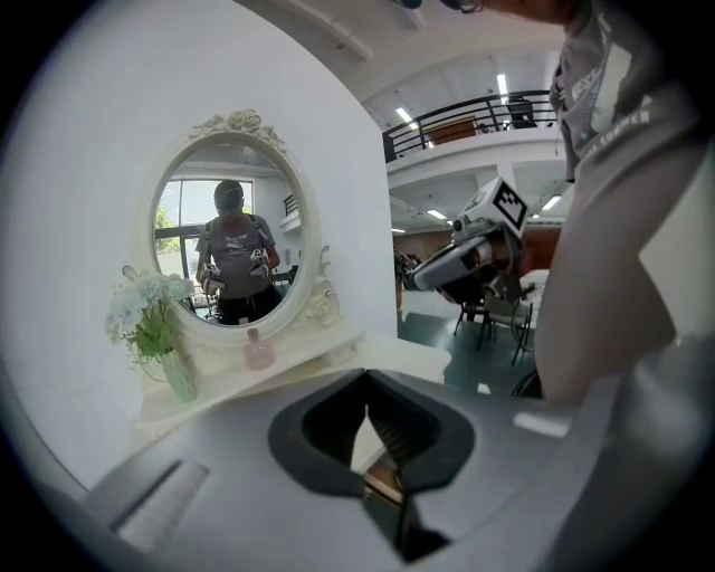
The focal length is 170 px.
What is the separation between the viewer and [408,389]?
7.2 centimetres

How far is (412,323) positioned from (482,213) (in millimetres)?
2765

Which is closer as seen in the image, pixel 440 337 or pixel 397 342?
pixel 397 342

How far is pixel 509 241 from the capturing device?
165 mm

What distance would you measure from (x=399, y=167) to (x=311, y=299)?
3.210 metres

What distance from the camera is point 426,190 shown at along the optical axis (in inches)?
132.67

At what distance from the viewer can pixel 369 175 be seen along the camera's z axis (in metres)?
0.870

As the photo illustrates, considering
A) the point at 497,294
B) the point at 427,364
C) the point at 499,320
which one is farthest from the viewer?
the point at 499,320

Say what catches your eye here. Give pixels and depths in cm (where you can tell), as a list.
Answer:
- pink bottle (258, 349): 40.7 cm
- oval mirror (235, 241)

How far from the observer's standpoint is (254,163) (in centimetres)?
41.9

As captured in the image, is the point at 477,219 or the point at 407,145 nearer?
the point at 477,219

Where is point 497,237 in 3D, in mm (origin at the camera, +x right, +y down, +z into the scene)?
(176, -62, 180)

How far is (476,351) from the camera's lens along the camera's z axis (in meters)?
1.704

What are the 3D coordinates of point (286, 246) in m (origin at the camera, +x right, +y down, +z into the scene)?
(-0.264, -0.136, 0.550)

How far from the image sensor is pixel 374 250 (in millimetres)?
933

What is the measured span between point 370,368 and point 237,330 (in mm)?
434

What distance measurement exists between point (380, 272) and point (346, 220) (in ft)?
1.254

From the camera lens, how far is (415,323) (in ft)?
9.022
